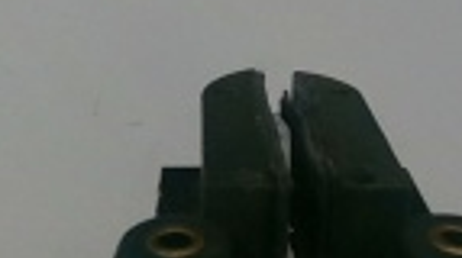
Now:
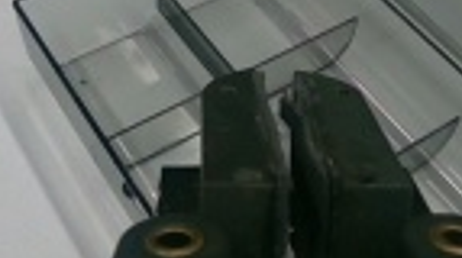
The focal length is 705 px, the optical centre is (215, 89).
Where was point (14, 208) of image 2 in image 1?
out of view
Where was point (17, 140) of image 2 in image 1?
out of view
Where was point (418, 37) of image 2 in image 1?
out of view
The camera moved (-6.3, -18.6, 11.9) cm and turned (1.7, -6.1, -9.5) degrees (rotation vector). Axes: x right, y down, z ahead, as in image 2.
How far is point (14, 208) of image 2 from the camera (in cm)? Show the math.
Match in image 1: out of view, so can't triangulate
Depth: about 25.6 cm
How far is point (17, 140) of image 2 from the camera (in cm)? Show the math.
Match in image 1: out of view, so can't triangulate
Depth: about 27.4 cm
